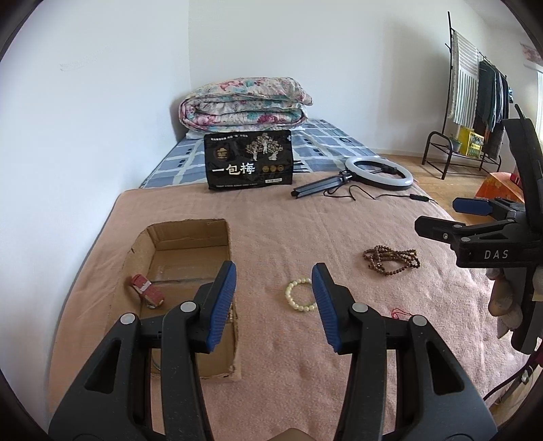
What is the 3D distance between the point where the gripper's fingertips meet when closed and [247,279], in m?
0.212

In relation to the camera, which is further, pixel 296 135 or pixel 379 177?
pixel 296 135

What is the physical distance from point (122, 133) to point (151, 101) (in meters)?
0.292

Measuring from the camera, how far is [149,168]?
73.4 cm

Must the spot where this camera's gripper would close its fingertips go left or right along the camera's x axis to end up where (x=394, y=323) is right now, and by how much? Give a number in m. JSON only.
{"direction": "right", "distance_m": 0.048}

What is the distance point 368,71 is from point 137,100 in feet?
5.591

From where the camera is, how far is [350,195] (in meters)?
0.540

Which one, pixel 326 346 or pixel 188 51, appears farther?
pixel 188 51

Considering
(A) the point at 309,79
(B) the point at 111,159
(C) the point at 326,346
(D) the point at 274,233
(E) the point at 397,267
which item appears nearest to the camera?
(C) the point at 326,346

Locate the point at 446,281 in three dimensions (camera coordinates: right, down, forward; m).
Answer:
(0.338, 0.132, 0.285)

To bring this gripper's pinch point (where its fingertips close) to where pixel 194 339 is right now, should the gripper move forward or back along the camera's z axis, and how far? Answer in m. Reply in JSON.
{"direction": "back", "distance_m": 0.070}

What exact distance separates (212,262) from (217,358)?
172 mm

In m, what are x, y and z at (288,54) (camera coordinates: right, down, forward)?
(0.124, -1.192, 1.223)

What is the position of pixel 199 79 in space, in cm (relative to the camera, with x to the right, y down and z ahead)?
(-54.4, -99.6, 125.2)

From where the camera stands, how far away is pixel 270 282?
32.2cm

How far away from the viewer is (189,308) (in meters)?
0.075

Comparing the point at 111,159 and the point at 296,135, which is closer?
the point at 111,159

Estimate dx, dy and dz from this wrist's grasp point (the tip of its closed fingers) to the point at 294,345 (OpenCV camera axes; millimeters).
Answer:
(29, 137, 103)

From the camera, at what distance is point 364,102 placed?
58.93 inches

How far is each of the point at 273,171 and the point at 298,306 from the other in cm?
37.1

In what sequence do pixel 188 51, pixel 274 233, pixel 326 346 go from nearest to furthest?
1. pixel 326 346
2. pixel 274 233
3. pixel 188 51

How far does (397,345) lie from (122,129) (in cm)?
78.4

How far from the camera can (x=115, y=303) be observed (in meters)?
0.209

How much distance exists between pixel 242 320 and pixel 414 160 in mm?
2217

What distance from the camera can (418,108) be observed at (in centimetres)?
152.0

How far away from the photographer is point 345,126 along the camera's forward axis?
161.7cm

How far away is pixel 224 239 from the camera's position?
37.4 cm
